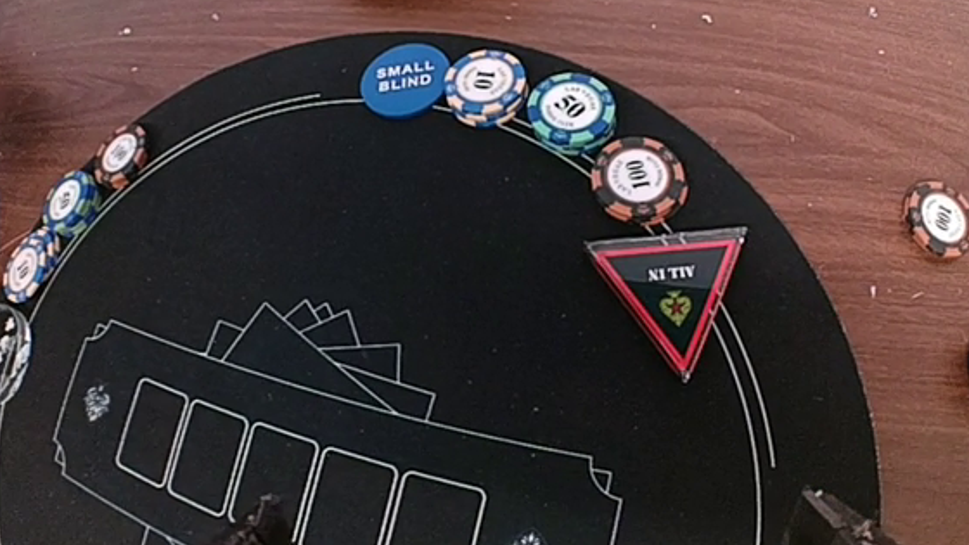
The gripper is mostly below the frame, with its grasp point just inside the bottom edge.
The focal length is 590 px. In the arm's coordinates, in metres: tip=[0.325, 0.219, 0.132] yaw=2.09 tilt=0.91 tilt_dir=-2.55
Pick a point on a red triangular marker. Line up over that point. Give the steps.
Red triangular marker: pixel (672, 277)
Where the gripper would land: (574, 529)
Gap right in the picture ≈ 0.043 m
Gap up in the picture ≈ 0.097 m
Picture right, in the arm's axes = (cos(yaw), sin(yaw)) = (cos(2.09), sin(2.09)) = (-0.496, 0.868)
Picture up, in the arm's axes = (-sin(yaw), cos(yaw)) = (-0.868, -0.496)
Move = gap right × picture right + gap up × picture up = 0.043 × (-0.496, 0.868) + 0.097 × (-0.868, -0.496) = (-0.106, -0.011) m
Target = tip + move = (0.325, 0.219) + (-0.106, -0.011) = (0.219, 0.208) m
Length of the move = √((-0.106)² + (-0.011)²) = 0.107 m
Lined up already (within 0.02 m)? 0.107 ≥ 0.02, so no
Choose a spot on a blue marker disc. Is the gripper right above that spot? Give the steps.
Blue marker disc: pixel (402, 82)
Where the gripper would land: (574, 529)
Gap right in the picture ≈ -0.080 m
Gap up in the picture ≈ 0.208 m
Picture right, in the arm's axes = (cos(yaw), sin(yaw)) = (cos(2.09), sin(2.09)) = (-0.496, 0.868)
Picture up, in the arm's axes = (-sin(yaw), cos(yaw)) = (-0.868, -0.496)
Move = gap right × picture right + gap up × picture up = -0.080 × (-0.496, 0.868) + 0.208 × (-0.868, -0.496) = (-0.141, -0.173) m
Target = tip + move = (0.325, 0.219) + (-0.141, -0.173) = (0.184, 0.046) m
Length of the move = √((-0.141)² + (-0.173)²) = 0.223 m
Lined up (within 0.02 m)? 0.223 ≥ 0.02, so no
